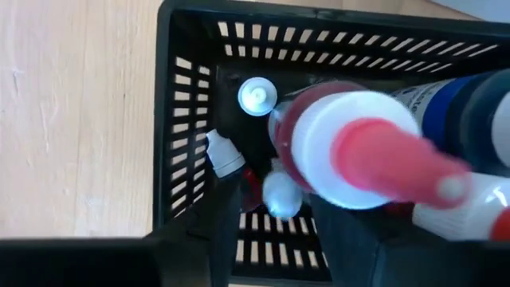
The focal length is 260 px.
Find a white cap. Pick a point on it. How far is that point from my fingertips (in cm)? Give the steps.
Where the fingertips would meet: pixel (278, 186), depth: about 10.9 cm
White cap: pixel (257, 96), depth: about 11.2 cm
Forward = object depth - fingertip depth = 11.2 - 10.9 = 0.3 cm
Right of the fingertips: about -0.9 cm
Down from the fingertips: about -3.8 cm
Straight-line distance = sqrt(forward^2 + right^2 + down^2) = sqrt(0.3^2 + (-0.9)^2 + (-3.8)^2) = 3.9 cm
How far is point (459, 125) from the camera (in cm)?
7.7
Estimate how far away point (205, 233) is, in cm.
6.0
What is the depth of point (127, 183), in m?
0.160
